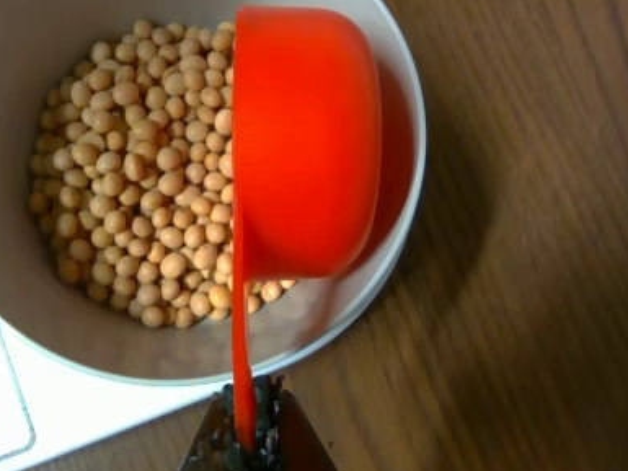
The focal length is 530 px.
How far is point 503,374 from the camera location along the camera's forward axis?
8.39 inches

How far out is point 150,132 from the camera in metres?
0.152

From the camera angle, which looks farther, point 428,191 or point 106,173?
point 428,191

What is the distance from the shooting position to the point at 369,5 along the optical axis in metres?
0.134

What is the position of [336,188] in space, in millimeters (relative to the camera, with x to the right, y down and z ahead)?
(4, -10, 114)

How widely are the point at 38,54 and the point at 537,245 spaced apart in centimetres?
19.2

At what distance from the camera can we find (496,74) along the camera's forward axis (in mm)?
230

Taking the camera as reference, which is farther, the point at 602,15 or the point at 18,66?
the point at 602,15

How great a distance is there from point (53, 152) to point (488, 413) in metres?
0.181

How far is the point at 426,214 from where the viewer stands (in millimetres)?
218

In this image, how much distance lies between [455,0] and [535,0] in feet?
0.111

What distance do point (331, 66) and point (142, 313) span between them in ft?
0.284

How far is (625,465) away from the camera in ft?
0.707

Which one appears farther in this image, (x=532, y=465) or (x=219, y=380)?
(x=532, y=465)

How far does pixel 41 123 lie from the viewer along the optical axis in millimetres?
151

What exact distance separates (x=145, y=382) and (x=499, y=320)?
150 mm

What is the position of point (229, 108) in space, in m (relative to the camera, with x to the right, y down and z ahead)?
(-0.026, -0.039, 0.160)

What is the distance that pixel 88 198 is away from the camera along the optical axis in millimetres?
149

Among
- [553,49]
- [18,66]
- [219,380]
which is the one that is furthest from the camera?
[553,49]

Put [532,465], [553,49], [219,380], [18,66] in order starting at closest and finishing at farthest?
[219,380]
[18,66]
[532,465]
[553,49]

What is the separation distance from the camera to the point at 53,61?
0.146 metres

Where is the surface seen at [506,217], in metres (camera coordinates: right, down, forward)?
(0.075, -0.007, 0.222)

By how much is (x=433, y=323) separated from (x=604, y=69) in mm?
129
